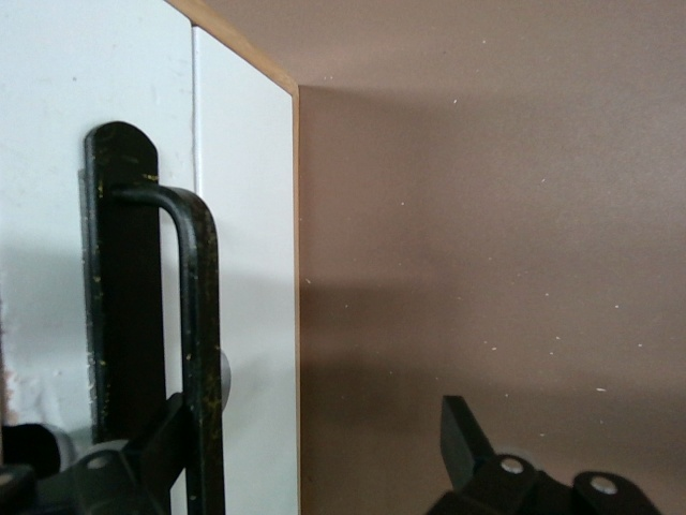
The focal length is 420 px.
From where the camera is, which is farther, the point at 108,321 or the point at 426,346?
the point at 426,346

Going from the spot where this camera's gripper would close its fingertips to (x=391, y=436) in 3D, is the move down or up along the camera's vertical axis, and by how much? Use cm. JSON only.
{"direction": "down", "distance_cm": 5.6}

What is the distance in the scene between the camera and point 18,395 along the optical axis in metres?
0.113

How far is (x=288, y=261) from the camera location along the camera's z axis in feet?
0.901

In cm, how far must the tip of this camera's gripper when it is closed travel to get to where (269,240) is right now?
11.9

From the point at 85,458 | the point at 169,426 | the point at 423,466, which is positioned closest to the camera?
the point at 85,458

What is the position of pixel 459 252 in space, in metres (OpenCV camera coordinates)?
(0.071, -0.006, 0.259)

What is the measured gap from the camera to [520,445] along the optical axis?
0.839 feet

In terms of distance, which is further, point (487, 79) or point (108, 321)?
point (487, 79)

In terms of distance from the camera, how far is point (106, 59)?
135 millimetres

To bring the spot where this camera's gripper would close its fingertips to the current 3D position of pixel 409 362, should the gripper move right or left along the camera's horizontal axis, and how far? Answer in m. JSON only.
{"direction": "right", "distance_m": 0.052}

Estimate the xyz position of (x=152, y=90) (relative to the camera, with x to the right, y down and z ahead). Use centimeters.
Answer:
(-7.3, -6.4, 15.5)

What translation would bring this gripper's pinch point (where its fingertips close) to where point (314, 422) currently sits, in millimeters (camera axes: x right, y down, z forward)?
(-12, 53, 133)

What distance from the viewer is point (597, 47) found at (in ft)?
0.752

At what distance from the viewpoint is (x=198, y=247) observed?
0.431 feet

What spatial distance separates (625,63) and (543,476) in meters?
0.227

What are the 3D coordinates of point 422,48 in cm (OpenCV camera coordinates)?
(4.8, -13.3, 25.8)

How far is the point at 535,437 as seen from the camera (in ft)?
0.829

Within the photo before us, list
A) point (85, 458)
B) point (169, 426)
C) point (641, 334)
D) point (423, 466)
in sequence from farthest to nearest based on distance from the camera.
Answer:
point (423, 466), point (641, 334), point (169, 426), point (85, 458)

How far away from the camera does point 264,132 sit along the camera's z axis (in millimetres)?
238

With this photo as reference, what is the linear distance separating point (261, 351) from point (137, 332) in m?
0.102

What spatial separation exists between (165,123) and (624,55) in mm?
239

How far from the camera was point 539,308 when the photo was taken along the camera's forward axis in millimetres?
247

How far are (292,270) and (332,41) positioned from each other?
156mm

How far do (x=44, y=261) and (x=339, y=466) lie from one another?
0.794ft

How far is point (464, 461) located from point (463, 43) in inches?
9.22
